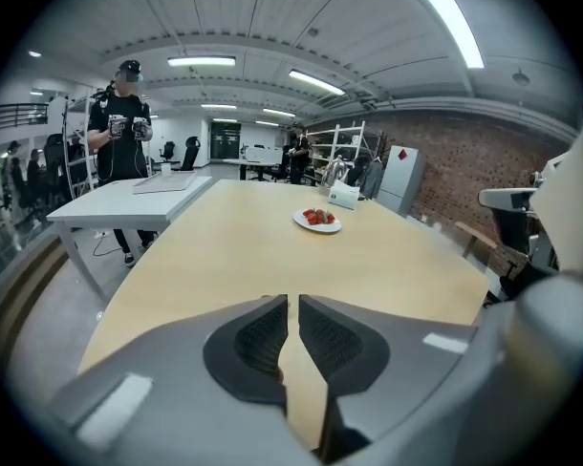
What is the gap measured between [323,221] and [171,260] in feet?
1.291

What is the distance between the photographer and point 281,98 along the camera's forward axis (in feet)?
11.446

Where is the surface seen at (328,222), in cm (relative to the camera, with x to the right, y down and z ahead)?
(11.5, -3.1, 44.0)

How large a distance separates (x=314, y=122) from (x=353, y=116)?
1844 millimetres

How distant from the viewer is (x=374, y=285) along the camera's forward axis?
0.244 meters

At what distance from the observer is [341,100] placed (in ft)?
8.858

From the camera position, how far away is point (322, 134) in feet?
12.946

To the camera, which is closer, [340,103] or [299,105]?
[340,103]

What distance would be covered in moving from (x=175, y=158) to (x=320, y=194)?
22.588 ft

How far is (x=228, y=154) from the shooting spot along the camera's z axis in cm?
508.6

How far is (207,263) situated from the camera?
0.233 metres

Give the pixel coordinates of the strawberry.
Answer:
[313, 218]

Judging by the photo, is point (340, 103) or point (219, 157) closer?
point (340, 103)

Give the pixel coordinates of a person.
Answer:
(124, 119)

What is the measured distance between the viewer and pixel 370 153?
9.349 ft

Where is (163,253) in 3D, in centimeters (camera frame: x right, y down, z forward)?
(-24.8, 4.2, 22.6)

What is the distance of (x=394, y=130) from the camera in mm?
2352

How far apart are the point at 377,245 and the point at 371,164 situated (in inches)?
117.14
